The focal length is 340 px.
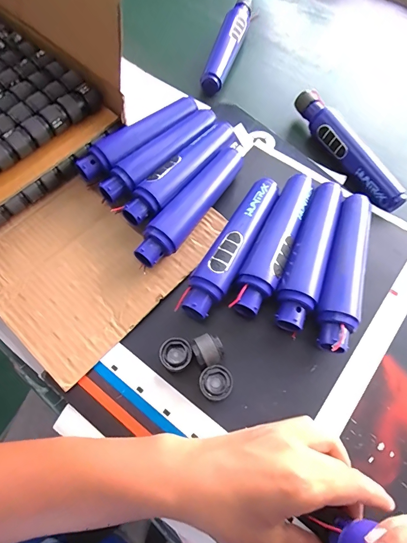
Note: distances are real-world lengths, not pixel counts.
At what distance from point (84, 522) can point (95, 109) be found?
41.9 centimetres

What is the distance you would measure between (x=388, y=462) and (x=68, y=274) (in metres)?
0.351

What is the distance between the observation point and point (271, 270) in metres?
0.329

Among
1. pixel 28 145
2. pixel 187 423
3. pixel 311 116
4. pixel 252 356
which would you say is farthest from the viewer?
pixel 311 116

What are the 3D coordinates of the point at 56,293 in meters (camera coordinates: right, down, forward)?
(-0.152, 0.023, 0.348)

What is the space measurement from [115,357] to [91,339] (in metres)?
0.029

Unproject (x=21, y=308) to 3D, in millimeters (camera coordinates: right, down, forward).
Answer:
(-185, 38, 341)

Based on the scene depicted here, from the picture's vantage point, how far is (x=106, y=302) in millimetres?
344

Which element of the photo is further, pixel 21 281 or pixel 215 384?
pixel 21 281

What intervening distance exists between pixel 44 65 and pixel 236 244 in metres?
0.338

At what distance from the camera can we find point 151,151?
396 mm

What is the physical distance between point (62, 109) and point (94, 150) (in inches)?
2.63

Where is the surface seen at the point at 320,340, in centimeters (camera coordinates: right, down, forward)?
(10.7, 6.4, 31.0)

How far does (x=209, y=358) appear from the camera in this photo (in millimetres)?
305

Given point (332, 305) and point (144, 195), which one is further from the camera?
point (144, 195)

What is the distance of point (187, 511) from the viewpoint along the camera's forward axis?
0.233 metres

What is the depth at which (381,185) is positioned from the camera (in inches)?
15.24

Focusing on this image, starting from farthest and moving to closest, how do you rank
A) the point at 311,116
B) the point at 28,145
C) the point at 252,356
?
1. the point at 311,116
2. the point at 28,145
3. the point at 252,356

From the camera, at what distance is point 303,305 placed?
32.1 centimetres

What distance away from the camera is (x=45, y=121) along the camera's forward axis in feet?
1.255

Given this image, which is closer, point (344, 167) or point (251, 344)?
point (251, 344)

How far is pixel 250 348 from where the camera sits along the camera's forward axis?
34.1 cm

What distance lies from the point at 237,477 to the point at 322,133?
0.390m
